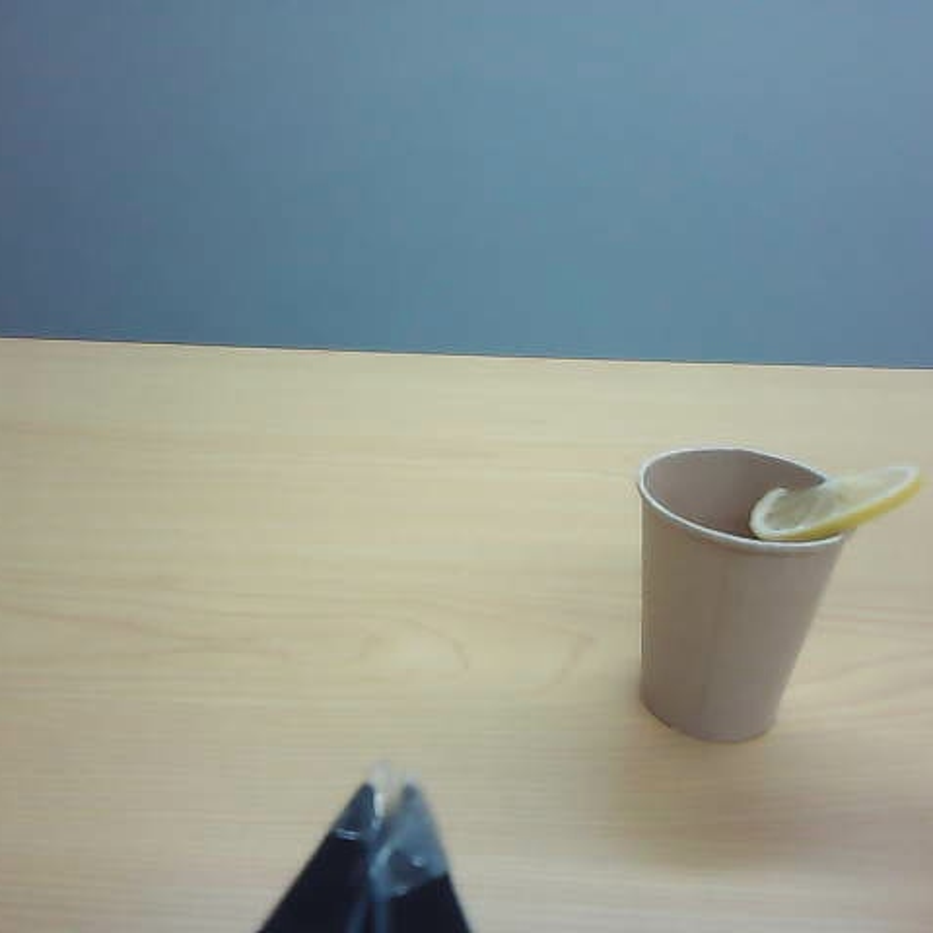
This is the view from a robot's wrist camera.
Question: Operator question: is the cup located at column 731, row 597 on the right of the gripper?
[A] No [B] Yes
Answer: B

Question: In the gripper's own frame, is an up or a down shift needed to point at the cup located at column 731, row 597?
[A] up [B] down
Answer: B

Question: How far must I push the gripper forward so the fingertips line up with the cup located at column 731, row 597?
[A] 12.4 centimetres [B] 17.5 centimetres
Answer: B

